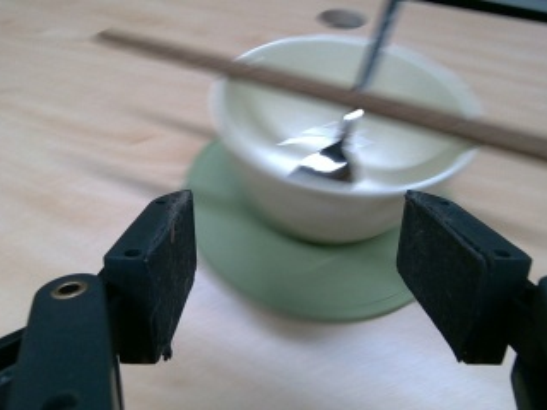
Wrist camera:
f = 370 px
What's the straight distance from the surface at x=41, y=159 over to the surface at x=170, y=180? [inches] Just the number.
3.4
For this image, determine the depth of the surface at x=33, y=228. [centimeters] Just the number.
20.2
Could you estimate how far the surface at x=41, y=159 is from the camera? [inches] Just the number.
9.3
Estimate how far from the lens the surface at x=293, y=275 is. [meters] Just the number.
0.186
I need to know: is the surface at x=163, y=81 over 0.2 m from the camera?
yes
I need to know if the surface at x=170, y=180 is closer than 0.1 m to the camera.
no
